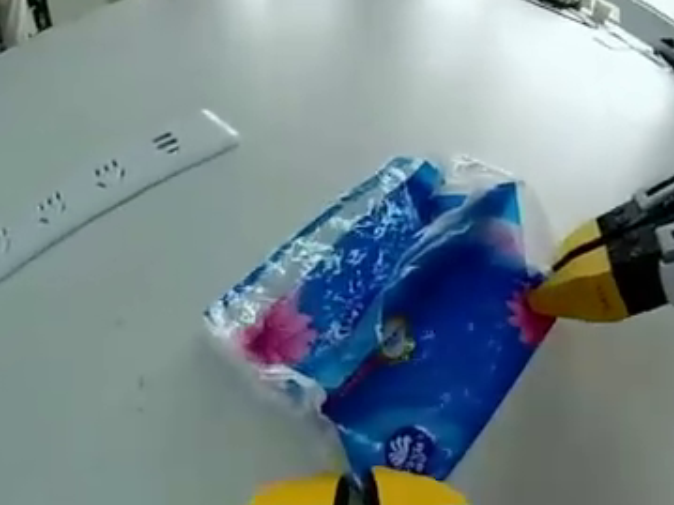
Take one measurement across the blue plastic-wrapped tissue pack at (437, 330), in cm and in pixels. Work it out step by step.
Physical size ~ 10.9 cm
Edge pixels: (321, 214), (503, 396)
Apparent size = sqrt((503 - 321)**2 + (396 - 214)**2) = 257 px
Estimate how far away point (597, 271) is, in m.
0.134
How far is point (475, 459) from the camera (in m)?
0.135
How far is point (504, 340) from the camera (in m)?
0.156
